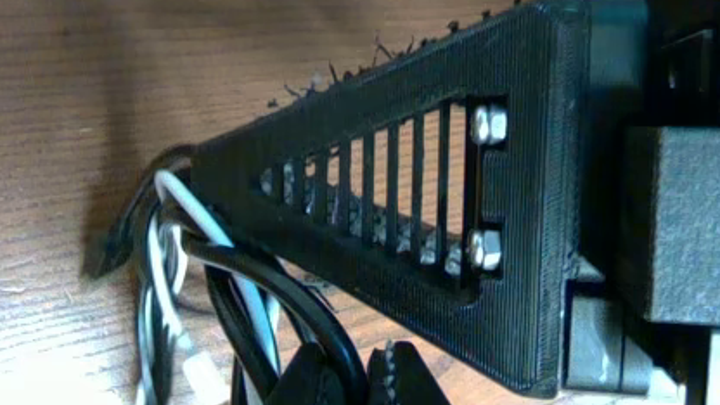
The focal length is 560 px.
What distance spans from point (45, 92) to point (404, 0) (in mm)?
170

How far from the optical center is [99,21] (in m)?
0.208

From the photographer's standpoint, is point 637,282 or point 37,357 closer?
point 637,282

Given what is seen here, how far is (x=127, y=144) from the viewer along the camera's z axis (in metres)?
0.216

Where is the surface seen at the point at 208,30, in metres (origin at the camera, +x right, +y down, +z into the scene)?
(-0.063, -0.072, 0.230)

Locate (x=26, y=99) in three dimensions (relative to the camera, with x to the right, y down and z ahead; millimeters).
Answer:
(-119, -37, 197)

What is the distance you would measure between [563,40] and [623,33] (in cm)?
1.5

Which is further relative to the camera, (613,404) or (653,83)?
(613,404)

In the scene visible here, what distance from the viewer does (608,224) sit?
9.8 centimetres

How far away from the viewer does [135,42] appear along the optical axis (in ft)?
0.707

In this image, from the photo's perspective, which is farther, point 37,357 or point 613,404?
point 613,404

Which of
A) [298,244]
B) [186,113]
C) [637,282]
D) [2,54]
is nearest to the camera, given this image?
[637,282]

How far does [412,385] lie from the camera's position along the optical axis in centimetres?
7.8

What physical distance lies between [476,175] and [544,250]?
0.017m

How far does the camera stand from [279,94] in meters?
0.248

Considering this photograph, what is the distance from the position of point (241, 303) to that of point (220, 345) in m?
0.139

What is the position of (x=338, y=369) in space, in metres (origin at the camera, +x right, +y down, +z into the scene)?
(-0.003, 0.025, 0.085)

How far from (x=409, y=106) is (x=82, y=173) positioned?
0.499 feet

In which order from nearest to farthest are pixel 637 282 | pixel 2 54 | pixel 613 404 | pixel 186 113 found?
pixel 637 282 < pixel 2 54 < pixel 186 113 < pixel 613 404

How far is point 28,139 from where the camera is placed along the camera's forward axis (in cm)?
19.8

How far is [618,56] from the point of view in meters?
0.097

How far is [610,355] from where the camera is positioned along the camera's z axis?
98 millimetres
